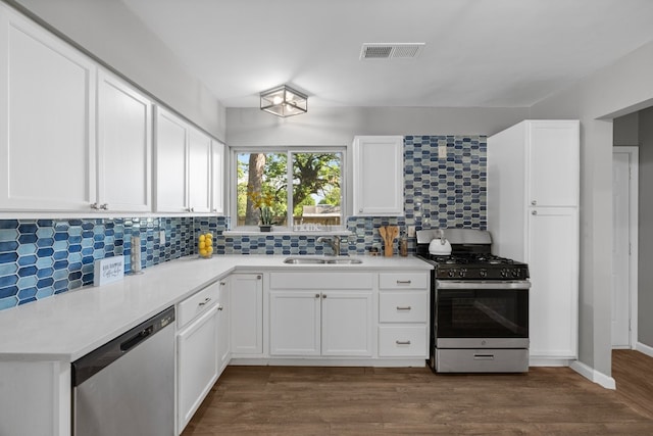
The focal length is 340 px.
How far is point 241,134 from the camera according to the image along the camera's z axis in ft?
12.1

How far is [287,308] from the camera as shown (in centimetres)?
297

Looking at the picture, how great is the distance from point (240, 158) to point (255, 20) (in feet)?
6.38

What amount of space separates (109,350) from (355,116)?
3018 mm

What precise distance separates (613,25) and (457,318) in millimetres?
2241

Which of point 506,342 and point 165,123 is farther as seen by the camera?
point 506,342

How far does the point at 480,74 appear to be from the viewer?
9.12 feet

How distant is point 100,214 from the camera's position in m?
1.73

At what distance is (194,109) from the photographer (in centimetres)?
279

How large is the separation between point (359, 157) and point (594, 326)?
243cm

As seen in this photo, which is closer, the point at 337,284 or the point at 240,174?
the point at 337,284

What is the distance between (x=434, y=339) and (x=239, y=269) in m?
1.78

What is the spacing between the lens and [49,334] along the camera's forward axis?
4.17 ft

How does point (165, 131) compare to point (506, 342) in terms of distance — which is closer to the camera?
point (165, 131)

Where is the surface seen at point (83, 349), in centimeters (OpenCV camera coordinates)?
(-82, 45, 116)

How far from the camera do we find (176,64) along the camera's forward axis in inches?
97.3

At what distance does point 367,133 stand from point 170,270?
231cm

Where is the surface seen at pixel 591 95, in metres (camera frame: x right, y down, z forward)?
(2.16, -1.00, 2.79)

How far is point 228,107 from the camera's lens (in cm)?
367

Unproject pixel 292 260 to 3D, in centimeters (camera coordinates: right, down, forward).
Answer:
(-34, 42, 340)

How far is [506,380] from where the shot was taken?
279 centimetres
